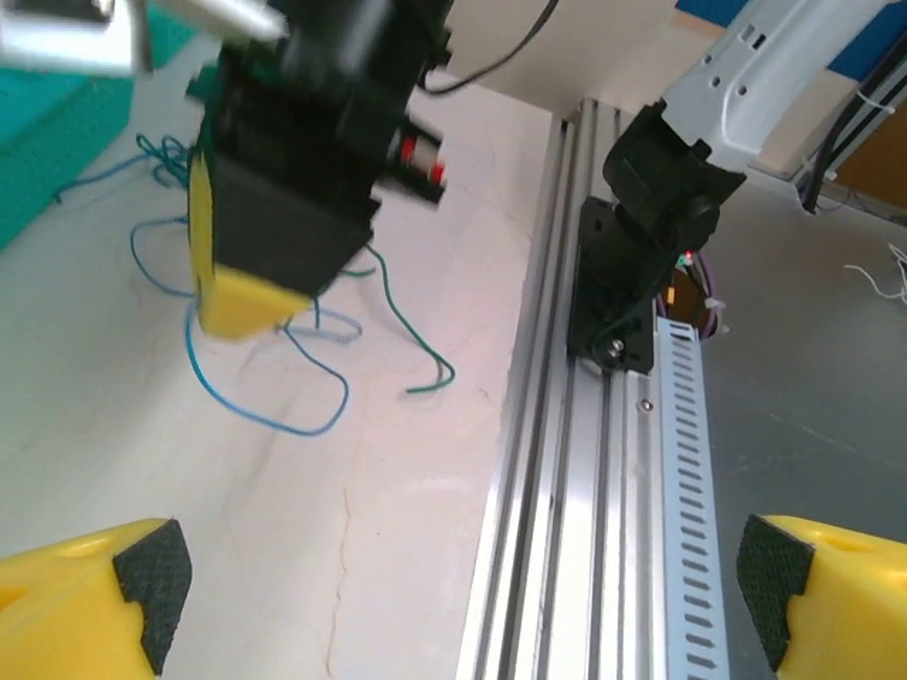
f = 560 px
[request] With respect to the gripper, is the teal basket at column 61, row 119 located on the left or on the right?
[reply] left
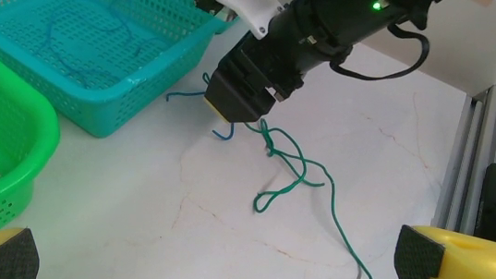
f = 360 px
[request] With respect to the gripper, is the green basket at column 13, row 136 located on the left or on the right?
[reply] left
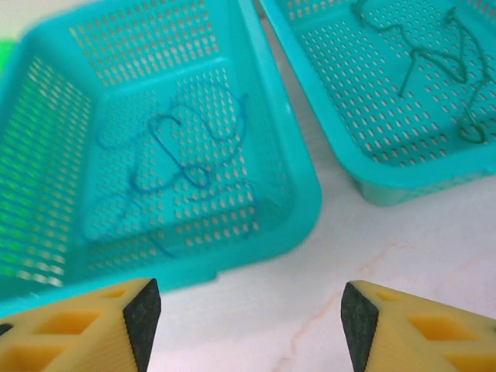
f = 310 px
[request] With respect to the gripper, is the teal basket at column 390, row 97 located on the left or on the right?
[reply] right
